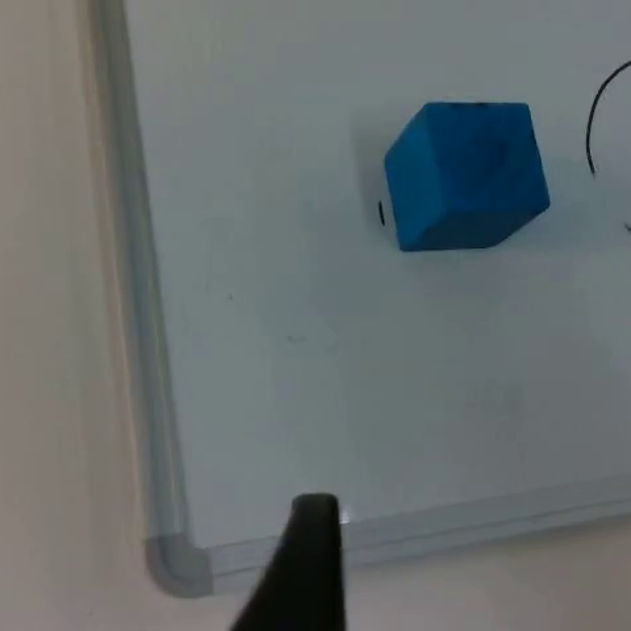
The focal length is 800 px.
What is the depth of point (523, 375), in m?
0.365
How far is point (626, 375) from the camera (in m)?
0.380
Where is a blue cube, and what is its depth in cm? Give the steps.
Location: (468, 175)
Edge pixels: (389, 187), (540, 160)
Span in pixels = √((540 − 389)² + (187 − 160)²) = 153 px
True span ≈ 6.7 cm
Depth = focal length × true span ÷ span in pixels = 800 × 6.7 ÷ 153 = 35.0 cm
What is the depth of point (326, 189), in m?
0.369
